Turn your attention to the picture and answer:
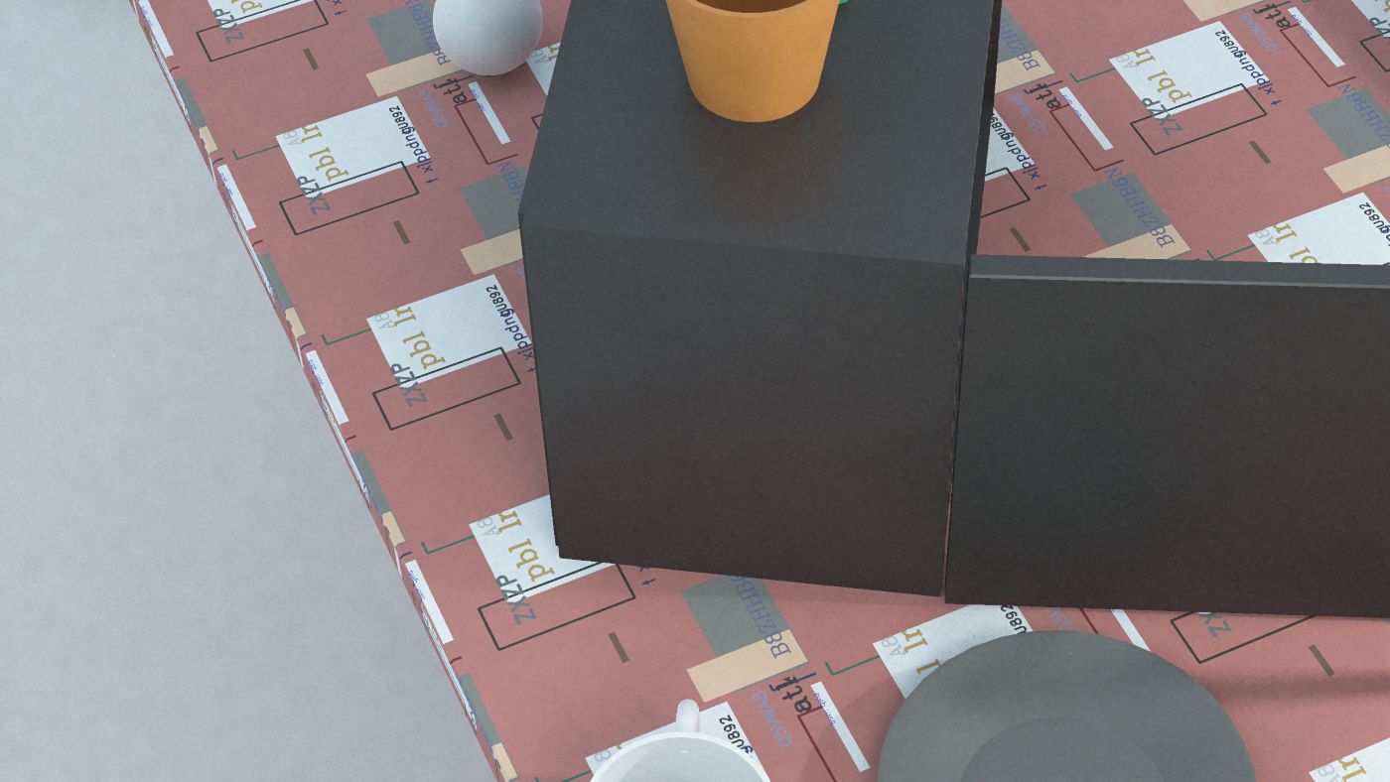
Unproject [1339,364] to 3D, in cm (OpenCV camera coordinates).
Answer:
(29.7, -1.2, 127.8)

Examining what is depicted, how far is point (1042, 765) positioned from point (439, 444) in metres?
0.378

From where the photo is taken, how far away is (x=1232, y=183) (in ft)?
5.353

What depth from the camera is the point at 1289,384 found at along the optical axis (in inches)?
50.83

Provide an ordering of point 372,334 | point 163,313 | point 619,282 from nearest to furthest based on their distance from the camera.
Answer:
point 619,282, point 372,334, point 163,313

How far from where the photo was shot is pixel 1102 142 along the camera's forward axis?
5.431 ft

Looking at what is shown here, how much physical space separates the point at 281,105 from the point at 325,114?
0.094 ft

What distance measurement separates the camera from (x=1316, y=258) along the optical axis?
159.3 cm

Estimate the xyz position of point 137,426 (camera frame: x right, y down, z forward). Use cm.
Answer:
(-49.0, 3.1, 244.4)

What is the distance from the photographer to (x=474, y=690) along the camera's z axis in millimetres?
1423

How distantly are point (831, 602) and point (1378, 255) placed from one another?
1.305 feet

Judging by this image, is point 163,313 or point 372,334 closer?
point 372,334

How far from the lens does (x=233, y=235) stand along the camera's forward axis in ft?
8.481

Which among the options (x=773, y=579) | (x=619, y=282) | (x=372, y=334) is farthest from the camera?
(x=372, y=334)

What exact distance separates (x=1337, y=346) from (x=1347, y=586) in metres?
0.191

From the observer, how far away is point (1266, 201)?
1.621 meters

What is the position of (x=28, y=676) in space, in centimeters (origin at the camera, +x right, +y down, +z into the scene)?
(-54.7, 23.4, 228.1)

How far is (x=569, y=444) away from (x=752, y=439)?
0.310 ft

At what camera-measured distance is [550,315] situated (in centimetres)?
131.9

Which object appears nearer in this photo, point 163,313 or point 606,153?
point 606,153

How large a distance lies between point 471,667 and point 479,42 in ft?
1.373

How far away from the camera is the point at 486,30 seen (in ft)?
5.435
